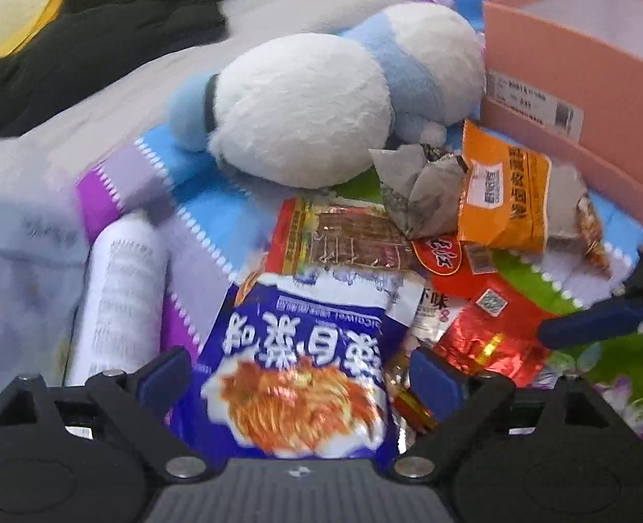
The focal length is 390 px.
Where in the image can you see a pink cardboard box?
[612, 87]

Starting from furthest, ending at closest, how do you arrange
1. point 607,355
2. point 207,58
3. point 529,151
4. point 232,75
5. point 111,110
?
point 207,58
point 111,110
point 232,75
point 529,151
point 607,355

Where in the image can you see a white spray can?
(121, 299)

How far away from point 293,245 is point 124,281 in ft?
0.358

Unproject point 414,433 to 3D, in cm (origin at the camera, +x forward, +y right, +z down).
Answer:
(17.5, 4.7, 8.5)

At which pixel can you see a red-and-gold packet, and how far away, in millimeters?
(343, 242), 233 millimeters

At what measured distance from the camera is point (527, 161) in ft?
0.738

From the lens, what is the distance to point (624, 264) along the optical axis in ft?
0.664

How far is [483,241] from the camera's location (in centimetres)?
21.1

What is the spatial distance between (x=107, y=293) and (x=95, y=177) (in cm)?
13.5

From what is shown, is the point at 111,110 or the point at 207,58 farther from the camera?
the point at 207,58

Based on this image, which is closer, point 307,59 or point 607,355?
point 607,355

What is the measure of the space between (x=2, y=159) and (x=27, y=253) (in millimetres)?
77

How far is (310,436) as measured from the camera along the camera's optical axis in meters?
0.148

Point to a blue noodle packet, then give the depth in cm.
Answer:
(302,367), 16.8 cm

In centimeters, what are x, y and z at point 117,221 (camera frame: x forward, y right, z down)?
(26.9, -15.8, -3.2)

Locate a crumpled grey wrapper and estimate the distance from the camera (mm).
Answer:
(416, 191), 232 mm

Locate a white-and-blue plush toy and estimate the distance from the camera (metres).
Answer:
(328, 92), 0.238 metres

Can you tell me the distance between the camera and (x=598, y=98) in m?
0.197

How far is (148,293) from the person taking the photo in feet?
0.750

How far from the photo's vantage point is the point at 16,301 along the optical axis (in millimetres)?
143

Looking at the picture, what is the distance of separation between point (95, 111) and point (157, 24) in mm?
188

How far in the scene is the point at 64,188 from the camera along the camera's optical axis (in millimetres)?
246
